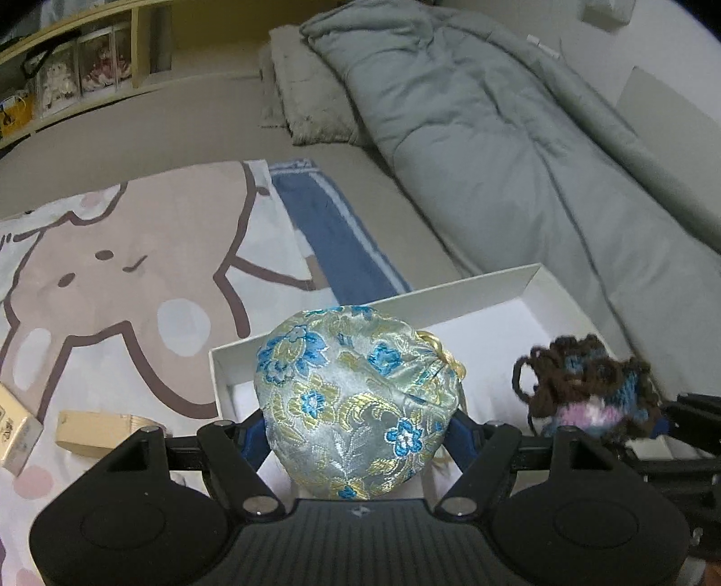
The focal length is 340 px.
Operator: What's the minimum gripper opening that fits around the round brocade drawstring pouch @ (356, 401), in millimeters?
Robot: Approx. 81 mm.
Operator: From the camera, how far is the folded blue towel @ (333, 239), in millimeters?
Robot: Approx. 338 mm.
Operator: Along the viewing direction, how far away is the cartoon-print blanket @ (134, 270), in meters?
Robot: Approx. 0.272 m.
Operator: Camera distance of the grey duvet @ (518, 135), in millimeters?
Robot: Approx. 393 mm.
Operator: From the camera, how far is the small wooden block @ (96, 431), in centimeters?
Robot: Approx. 15.6 cm.
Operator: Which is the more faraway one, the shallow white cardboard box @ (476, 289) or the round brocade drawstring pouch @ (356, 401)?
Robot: The shallow white cardboard box.
